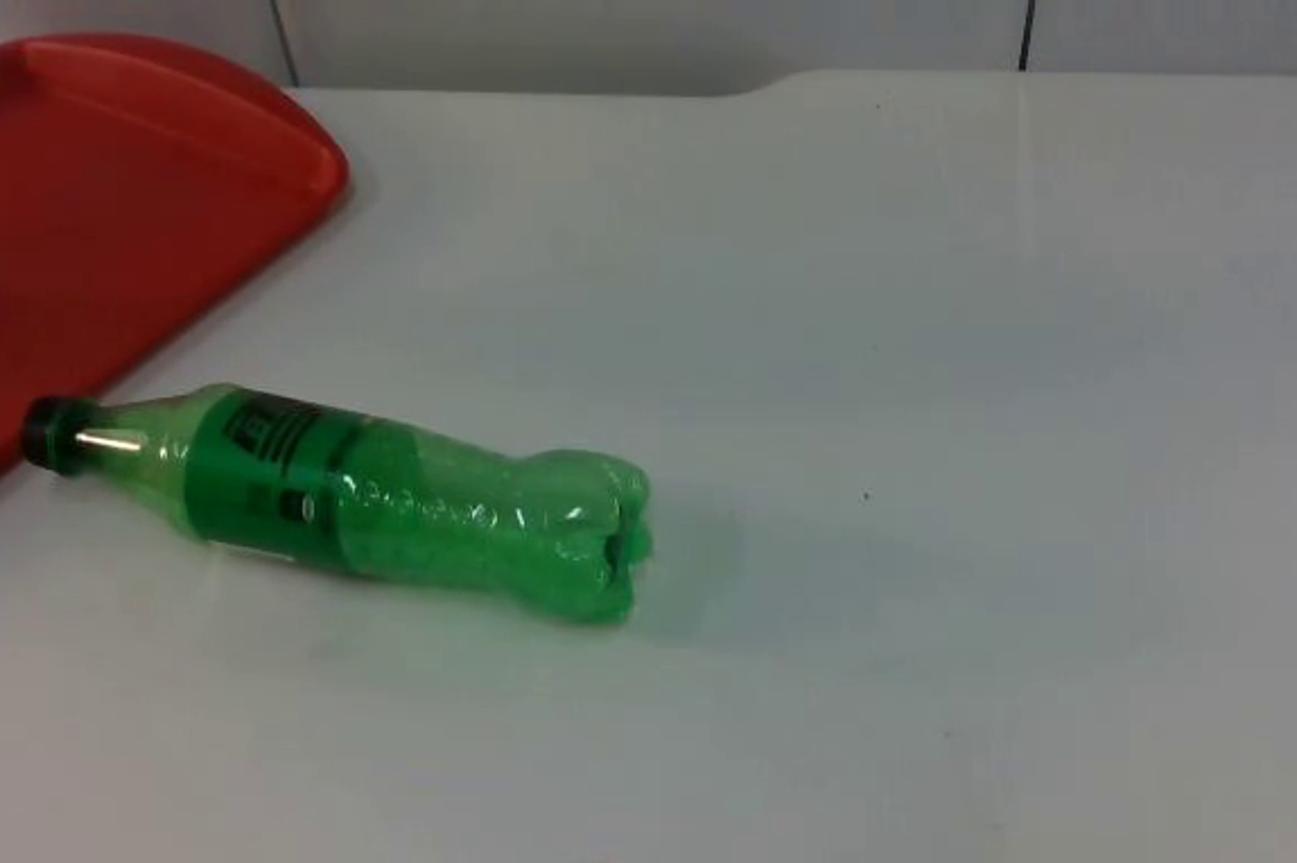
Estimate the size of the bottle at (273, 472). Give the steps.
Physical size ≈ 23.6 cm
Endpoints: (26, 421), (646, 549)
Apparent size = √((646 − 26)² + (549 − 421)²) = 633 px
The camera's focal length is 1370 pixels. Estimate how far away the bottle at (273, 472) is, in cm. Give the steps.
Depth = focal length × physical size ÷ apparent size = 1370 × 23.6 ÷ 633 = 51.1 cm
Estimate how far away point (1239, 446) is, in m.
0.54
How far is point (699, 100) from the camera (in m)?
0.72
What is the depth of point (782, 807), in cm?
44.0
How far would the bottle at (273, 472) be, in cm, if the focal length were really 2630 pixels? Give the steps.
Depth = focal length × physical size ÷ apparent size = 2630 × 23.6 ÷ 633 = 98.1 cm
